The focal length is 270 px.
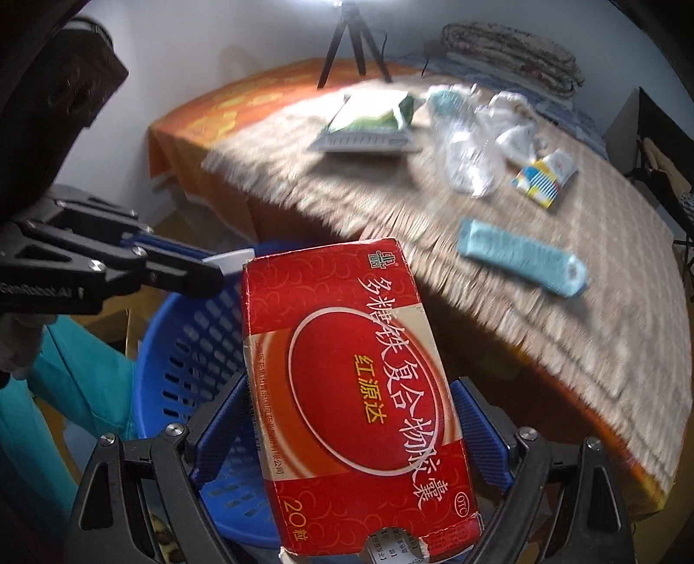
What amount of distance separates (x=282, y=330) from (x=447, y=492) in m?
0.09

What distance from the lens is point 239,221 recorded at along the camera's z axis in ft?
1.17

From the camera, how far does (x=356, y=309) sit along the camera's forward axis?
0.11 meters

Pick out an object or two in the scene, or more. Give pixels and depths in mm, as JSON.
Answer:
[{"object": "red cardboard medicine box", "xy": [351, 391], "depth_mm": 95}]

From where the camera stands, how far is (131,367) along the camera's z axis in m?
0.34

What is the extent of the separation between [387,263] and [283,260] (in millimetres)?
49

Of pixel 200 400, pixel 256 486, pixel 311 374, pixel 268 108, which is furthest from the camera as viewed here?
pixel 268 108

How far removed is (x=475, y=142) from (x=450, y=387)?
25.9 centimetres

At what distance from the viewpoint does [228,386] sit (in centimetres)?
9.6

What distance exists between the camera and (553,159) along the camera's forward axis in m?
0.21

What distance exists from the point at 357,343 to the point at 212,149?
30.2cm

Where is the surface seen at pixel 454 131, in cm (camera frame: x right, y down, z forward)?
(11.8, -18.9, 23.7)

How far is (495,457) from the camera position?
0.07 meters

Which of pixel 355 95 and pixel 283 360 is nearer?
pixel 283 360

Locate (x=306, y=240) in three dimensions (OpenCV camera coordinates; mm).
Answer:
(-37, -52, 225)

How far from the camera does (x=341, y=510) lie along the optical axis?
7.3 cm

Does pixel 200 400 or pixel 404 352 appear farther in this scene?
pixel 200 400

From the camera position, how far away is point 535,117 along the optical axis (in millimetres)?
207
